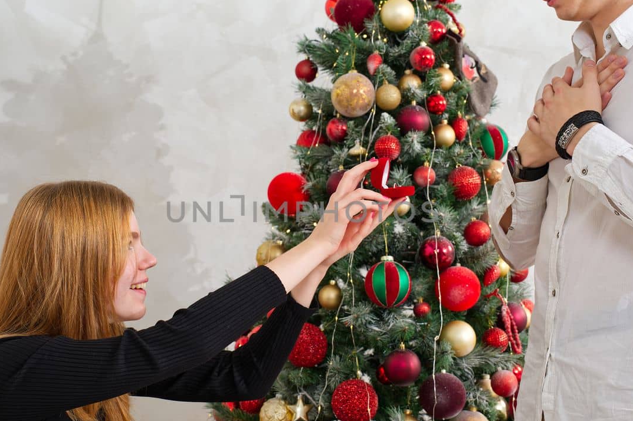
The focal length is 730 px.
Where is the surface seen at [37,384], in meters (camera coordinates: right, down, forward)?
(-0.41, 0.25, 1.05)

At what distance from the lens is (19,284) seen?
1212 mm

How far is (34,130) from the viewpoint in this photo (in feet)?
9.09

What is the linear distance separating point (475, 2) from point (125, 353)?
2.37 metres

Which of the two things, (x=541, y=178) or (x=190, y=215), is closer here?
(x=541, y=178)

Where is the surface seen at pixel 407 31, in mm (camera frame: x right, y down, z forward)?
(245, -481, 1958)

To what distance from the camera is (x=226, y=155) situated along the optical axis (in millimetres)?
2860

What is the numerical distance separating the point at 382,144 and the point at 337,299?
0.41 m

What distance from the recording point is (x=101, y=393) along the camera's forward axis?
1.06 meters

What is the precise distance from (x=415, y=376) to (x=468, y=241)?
1.27ft

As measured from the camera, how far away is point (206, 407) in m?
2.20

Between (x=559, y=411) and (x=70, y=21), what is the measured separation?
2.41 meters

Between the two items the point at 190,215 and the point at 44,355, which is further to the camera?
the point at 190,215

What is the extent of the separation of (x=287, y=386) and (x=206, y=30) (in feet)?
5.21

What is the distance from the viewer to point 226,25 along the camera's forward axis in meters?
2.89

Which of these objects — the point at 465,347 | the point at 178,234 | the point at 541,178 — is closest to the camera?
the point at 541,178

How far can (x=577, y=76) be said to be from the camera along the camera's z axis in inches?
51.0

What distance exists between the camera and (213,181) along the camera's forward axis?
9.35 ft

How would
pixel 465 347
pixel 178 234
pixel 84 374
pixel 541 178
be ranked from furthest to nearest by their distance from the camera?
pixel 178 234
pixel 465 347
pixel 541 178
pixel 84 374

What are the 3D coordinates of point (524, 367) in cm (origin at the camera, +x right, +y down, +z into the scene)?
(34, 26, 119)

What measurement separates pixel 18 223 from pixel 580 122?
0.92 metres

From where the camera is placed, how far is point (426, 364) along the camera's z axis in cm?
182

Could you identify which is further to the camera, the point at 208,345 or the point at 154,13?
the point at 154,13
